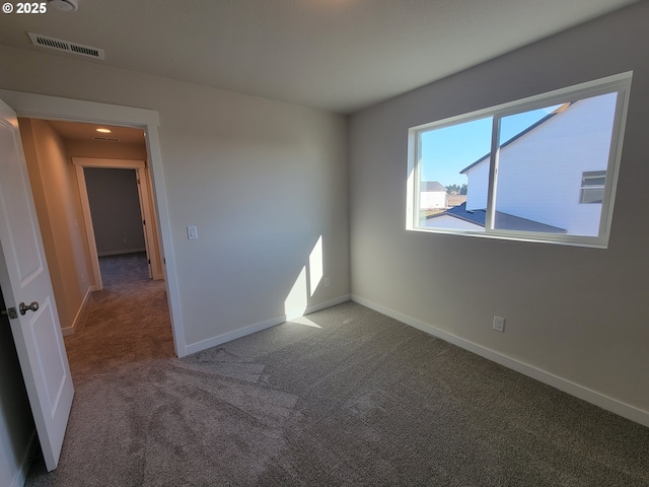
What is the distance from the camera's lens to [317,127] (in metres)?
3.27

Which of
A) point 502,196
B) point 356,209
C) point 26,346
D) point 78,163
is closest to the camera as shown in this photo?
point 26,346

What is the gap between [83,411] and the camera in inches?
77.7

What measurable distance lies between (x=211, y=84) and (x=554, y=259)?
3118 mm

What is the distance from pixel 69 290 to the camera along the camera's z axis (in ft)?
10.9

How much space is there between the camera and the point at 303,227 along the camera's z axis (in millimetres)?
3312

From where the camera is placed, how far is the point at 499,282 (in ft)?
7.63

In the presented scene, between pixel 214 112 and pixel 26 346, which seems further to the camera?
pixel 214 112

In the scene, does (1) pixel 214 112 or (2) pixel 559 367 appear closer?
(2) pixel 559 367

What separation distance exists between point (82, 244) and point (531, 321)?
604cm

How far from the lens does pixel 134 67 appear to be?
213cm

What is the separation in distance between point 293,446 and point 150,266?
4794mm

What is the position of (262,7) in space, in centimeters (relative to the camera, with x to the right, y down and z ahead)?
(-33, -125, 147)

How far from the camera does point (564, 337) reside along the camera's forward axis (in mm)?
2021

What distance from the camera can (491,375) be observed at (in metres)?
2.24

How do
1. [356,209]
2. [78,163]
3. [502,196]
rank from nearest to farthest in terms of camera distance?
1. [502,196]
2. [356,209]
3. [78,163]

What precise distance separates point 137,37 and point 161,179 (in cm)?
100

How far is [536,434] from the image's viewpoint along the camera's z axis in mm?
1688

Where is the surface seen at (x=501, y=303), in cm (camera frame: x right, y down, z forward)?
(149, 51, 233)

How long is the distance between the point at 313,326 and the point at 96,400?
195cm

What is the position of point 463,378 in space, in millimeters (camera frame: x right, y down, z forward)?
(1112, 1080, 2215)

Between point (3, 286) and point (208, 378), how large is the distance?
1442mm

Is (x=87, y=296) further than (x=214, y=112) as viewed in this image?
Yes
